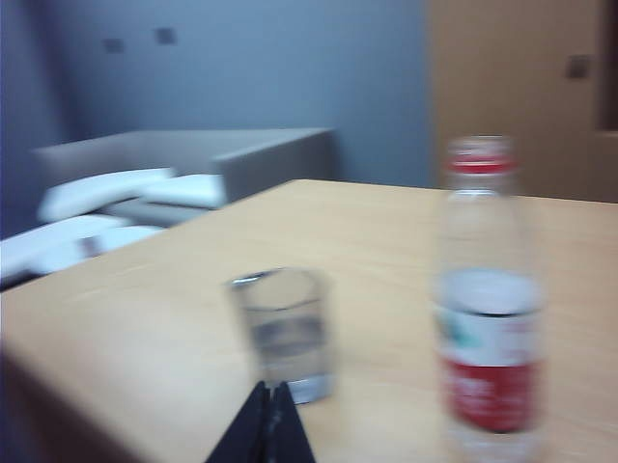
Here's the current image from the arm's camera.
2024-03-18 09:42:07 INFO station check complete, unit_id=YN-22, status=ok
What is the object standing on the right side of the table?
It is a clear bottle with a red cap and a red and white label.
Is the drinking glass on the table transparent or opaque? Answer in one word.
Transparent
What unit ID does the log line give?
The unit ID in the log line is YN-22.
is the spot at (10, 20) behind the spot located at (282, 333) depth-wise
yes
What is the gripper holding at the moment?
Nothing
Could you estimate how far the spot at (592, 320) is from the camera?
Maybe 48.2 centimetres.
What distance is the bottle located at (489, 309) from the camera at?
Depth: 26.2 centimetres.
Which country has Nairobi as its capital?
Kenya
